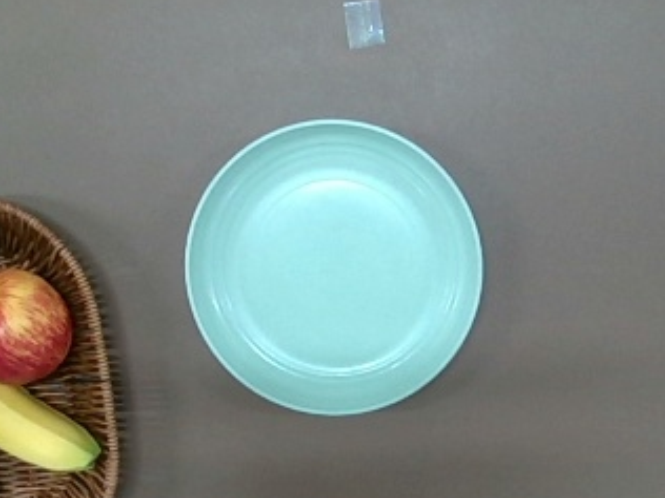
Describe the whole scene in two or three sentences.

An empty, round, light turquoise plate sits near the middle of a plain grey-brown surface. At the left edge, a brown woven basket holding a red and yellow apple and a yellow banana is partly in view. A small, shiny, clear or pale piece of material lies at the top.

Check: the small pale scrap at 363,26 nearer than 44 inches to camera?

yes

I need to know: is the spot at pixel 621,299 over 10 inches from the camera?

yes

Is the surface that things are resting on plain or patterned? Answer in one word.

Plain

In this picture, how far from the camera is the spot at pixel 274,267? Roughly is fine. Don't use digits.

twenty-two inches

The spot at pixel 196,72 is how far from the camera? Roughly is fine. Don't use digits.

twenty-two inches

